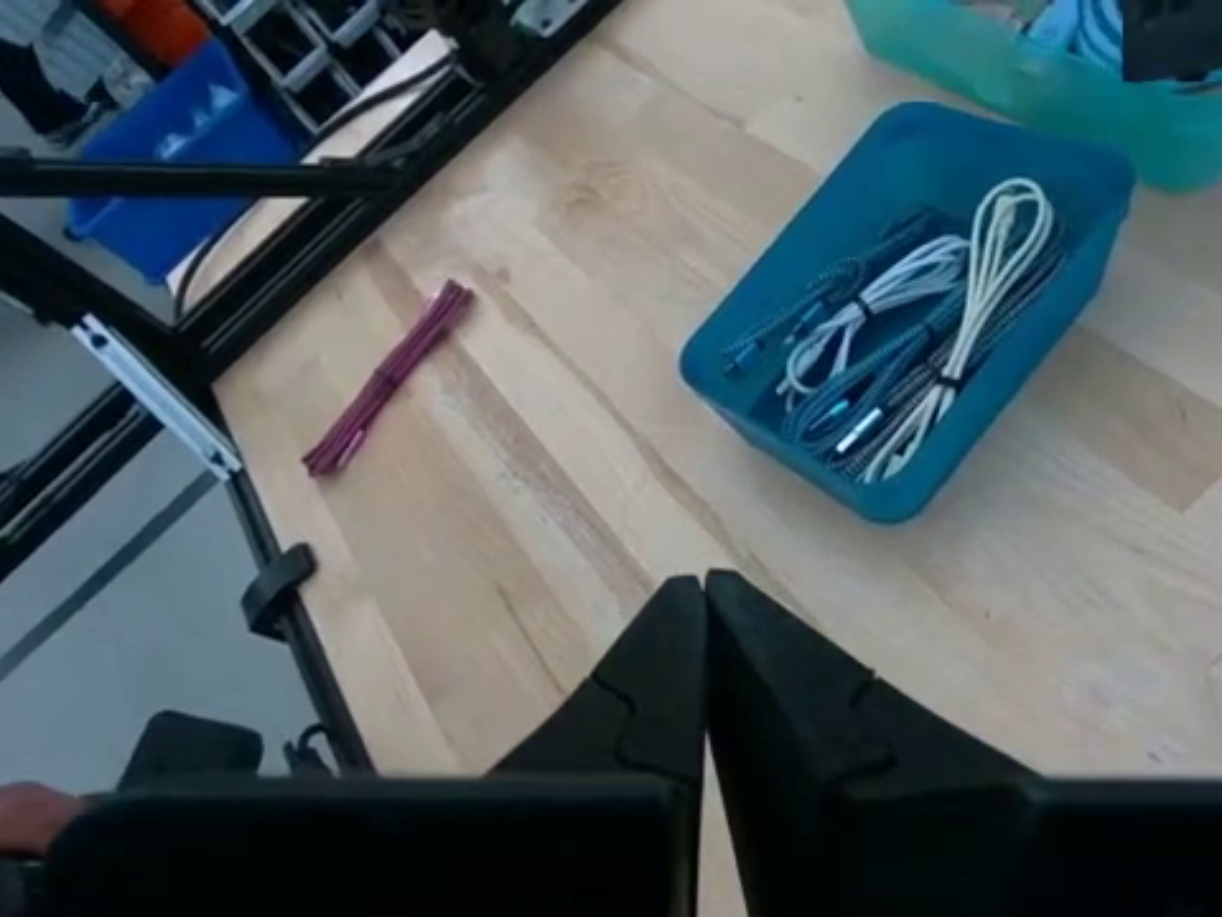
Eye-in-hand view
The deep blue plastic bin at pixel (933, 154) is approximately 13cm in width.
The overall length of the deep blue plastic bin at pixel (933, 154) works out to 19cm.
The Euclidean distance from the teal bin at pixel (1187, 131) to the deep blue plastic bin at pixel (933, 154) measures 11cm.
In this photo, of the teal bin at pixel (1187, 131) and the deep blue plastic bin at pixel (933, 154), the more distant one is the deep blue plastic bin.
